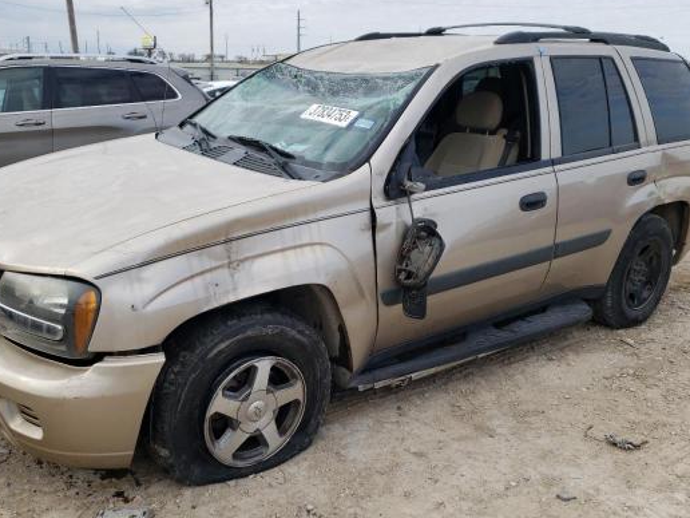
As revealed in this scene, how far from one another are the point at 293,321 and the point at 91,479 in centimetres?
107

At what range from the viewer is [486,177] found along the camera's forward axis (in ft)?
10.9

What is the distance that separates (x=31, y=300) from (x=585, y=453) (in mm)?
2476

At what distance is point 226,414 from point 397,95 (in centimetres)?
161

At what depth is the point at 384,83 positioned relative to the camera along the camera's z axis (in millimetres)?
3294

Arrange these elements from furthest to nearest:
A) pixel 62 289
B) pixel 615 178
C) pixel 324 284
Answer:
pixel 615 178
pixel 324 284
pixel 62 289

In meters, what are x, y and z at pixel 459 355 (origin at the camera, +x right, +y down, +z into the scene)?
(0.57, 0.48, 3.45)

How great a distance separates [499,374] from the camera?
394 cm

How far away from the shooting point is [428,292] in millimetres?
3168

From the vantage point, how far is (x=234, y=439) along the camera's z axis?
2733 millimetres

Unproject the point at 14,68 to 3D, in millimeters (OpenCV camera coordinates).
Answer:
(-3084, -1769, 6298)

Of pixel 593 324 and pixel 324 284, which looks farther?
pixel 593 324

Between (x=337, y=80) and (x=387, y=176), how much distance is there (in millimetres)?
808

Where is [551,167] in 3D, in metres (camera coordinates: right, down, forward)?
(1.08, -0.47, 3.60)

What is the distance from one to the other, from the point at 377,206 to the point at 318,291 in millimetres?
439

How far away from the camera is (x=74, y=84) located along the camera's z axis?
6.61m

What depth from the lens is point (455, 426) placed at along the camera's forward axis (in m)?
3.37

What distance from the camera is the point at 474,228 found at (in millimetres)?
3251

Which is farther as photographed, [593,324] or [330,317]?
[593,324]

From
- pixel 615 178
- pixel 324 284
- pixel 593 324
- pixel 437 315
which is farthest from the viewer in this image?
pixel 593 324

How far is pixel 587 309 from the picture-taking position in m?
4.16

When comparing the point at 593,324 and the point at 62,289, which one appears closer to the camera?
the point at 62,289

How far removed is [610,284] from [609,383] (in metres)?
0.73
